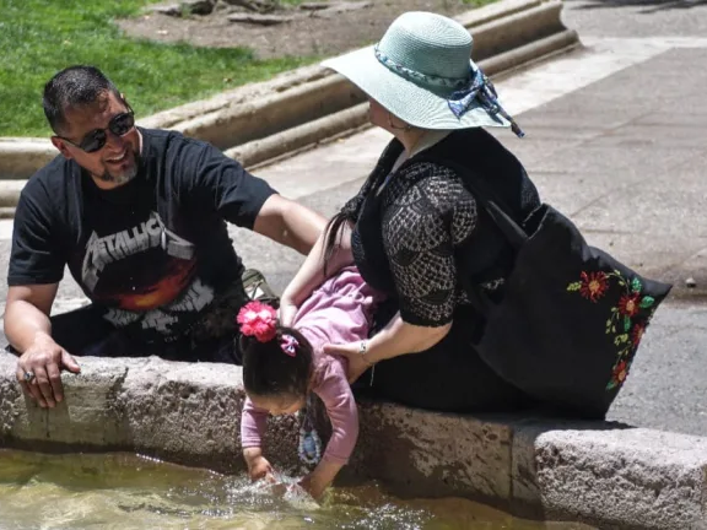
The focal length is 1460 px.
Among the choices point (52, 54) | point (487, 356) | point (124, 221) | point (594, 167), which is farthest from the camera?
point (52, 54)

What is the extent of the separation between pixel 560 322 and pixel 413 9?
27.8 feet

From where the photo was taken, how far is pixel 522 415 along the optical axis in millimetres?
3809

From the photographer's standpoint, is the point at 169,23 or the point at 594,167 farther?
the point at 169,23

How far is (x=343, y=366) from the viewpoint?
3804 millimetres

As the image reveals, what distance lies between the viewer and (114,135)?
4.31 metres

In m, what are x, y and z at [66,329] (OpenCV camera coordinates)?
(-0.90, 0.20, 4.58)

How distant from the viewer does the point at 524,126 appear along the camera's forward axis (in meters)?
9.23

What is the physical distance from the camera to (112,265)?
4461 millimetres

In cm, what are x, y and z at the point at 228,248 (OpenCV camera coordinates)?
(-40, -5, 467)

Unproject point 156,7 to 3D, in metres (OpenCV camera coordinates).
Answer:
(-1.62, -2.12, 11.99)

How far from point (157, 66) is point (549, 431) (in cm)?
680

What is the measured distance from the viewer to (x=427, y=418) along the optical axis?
3822mm

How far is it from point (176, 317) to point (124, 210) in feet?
1.25

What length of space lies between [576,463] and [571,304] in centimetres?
39

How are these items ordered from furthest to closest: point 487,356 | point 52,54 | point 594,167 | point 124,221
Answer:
point 52,54 → point 594,167 → point 124,221 → point 487,356

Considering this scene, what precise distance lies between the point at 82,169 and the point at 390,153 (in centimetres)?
108

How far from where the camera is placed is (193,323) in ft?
15.0

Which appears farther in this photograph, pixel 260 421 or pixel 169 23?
pixel 169 23

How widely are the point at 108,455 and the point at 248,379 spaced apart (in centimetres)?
80

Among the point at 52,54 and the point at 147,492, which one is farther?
the point at 52,54

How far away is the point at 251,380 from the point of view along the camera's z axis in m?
3.71

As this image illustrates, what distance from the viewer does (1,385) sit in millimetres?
4307
